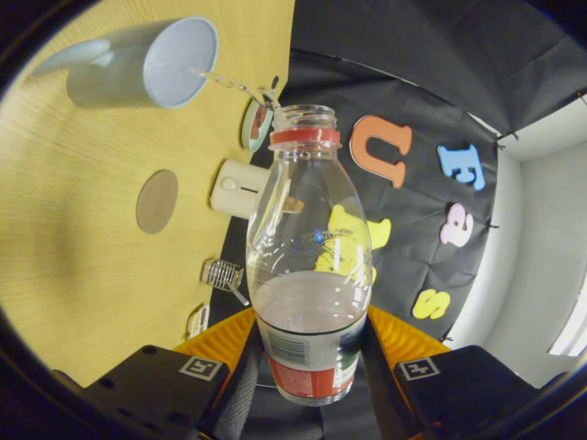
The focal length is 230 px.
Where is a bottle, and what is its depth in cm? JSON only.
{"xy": [306, 242], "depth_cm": 9.1}
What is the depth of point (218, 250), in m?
0.617
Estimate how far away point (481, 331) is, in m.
1.419
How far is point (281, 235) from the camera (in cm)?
9.3
